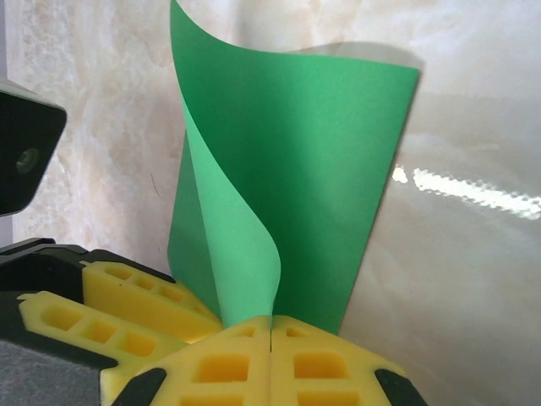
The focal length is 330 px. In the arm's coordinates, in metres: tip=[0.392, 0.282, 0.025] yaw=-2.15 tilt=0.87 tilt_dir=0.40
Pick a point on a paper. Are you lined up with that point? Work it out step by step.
Paper: pixel (321, 169)
Spot straight below the gripper: (297, 322)
Gap right in the image ≈ 0.011 m
Gap up in the image ≈ 0.045 m
Image right, in the arm's axes = (cos(yaw), sin(yaw)) = (cos(-2.15), sin(-2.15)) = (-0.547, -0.837)
Image up, in the arm's axes = (-sin(yaw), cos(yaw)) = (0.837, -0.547)
Move = gap right × image right + gap up × image up = 0.011 × (-0.547, -0.837) + 0.045 × (0.837, -0.547) = (0.032, -0.034) m
New position = tip + move = (0.392, 0.282) + (0.032, -0.034) = (0.424, 0.248) m
Distance to move = √(0.032² + (-0.034)²) = 0.047 m
Lined up (within 0.02 m)? 0.047 ≥ 0.02, so no
